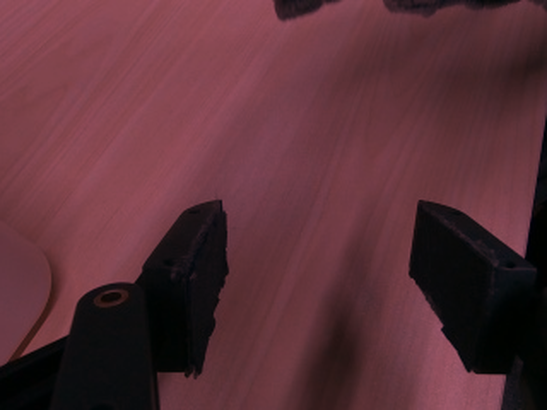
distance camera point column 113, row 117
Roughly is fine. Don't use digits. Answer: one hundred ninety-four millimetres
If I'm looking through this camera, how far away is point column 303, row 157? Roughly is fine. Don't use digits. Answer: one hundred seventy-two millimetres
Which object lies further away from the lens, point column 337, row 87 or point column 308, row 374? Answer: point column 337, row 87
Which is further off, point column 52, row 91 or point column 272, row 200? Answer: point column 52, row 91
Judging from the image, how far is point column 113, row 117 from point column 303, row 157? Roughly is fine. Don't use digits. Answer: one hundred one millimetres
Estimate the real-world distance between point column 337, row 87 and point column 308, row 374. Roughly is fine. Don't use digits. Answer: one hundred thirty-five millimetres
